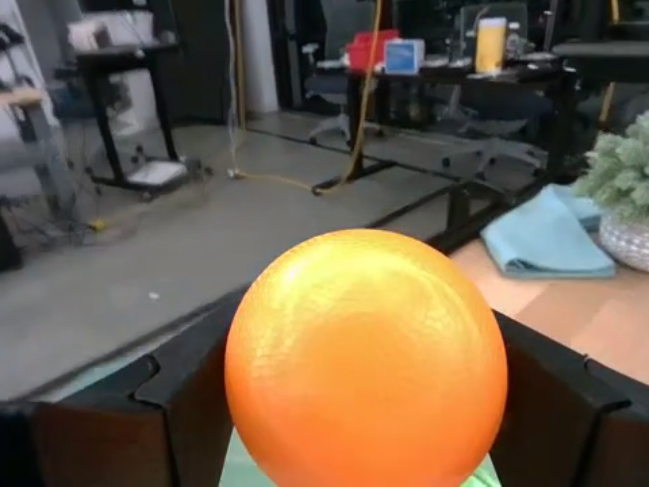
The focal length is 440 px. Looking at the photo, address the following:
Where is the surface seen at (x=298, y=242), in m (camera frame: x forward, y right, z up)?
(2.371, -0.144, 0.003)

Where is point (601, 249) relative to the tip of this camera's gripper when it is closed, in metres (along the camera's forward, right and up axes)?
(0.343, 0.276, 0.014)

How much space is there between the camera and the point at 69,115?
3.250 meters

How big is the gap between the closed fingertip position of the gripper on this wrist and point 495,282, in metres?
0.354

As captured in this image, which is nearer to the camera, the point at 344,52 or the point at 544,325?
the point at 544,325

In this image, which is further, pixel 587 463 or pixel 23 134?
pixel 23 134

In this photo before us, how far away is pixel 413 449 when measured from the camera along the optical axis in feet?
0.197

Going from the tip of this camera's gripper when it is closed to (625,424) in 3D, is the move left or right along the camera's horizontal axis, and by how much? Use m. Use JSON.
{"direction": "right", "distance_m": 0.031}

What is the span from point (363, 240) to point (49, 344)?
204.3 centimetres

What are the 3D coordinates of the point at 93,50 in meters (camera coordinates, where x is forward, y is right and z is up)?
(2.960, -1.586, 1.324)

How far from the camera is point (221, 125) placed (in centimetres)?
470.5

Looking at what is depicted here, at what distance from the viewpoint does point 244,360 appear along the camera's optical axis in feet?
0.227

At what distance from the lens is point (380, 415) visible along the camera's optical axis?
0.060 metres

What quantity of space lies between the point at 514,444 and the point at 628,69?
39.24 inches

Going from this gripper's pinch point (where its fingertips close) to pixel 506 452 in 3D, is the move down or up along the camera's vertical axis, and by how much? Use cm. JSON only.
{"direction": "down", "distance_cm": 2.0}

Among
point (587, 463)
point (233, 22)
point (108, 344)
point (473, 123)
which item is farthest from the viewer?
point (233, 22)

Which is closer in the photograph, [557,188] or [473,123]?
[557,188]

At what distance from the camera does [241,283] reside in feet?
6.735

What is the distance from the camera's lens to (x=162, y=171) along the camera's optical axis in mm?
3340

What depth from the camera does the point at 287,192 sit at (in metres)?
3.011

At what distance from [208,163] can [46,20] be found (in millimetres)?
1487

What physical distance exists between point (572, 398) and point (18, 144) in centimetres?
316.5

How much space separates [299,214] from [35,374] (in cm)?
159.1

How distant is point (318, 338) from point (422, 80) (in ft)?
7.255

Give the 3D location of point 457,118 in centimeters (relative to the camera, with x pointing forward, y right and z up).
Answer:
(344.7, 103.9, 97.7)

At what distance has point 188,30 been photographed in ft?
13.574

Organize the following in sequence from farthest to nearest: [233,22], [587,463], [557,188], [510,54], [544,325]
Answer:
[233,22] → [510,54] → [557,188] → [544,325] → [587,463]
